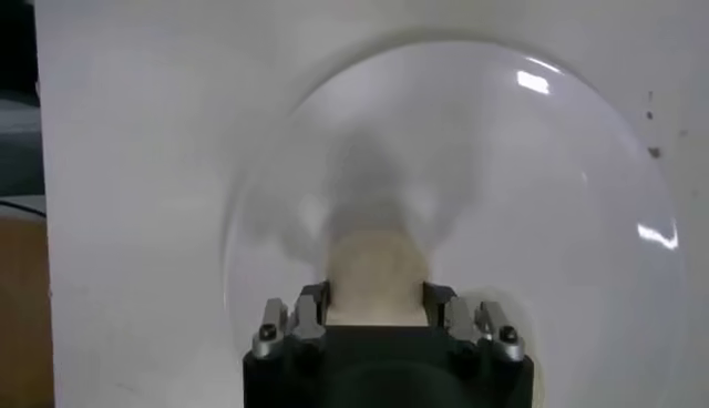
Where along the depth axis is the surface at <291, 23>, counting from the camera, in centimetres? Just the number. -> 26.3
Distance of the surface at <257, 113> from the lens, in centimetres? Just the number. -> 25.8
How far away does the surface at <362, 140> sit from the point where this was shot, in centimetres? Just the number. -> 25.5
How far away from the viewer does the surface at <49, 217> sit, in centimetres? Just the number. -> 24.2
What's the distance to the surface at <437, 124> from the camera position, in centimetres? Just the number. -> 26.1
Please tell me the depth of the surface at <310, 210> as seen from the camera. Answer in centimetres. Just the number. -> 25.1
